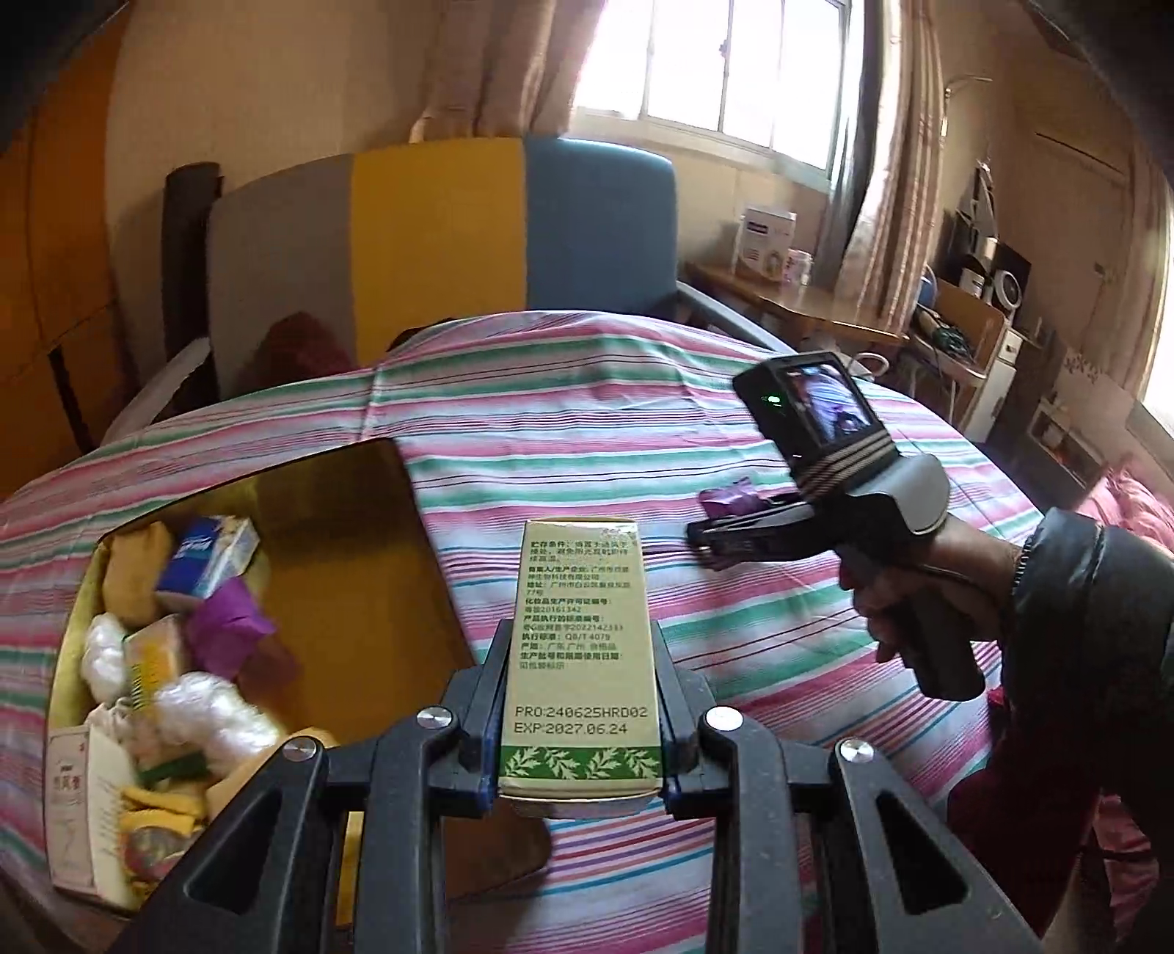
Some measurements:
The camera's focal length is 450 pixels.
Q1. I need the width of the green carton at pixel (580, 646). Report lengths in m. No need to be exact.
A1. 0.03 meters

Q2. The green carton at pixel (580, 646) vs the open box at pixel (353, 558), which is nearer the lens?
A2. the green carton

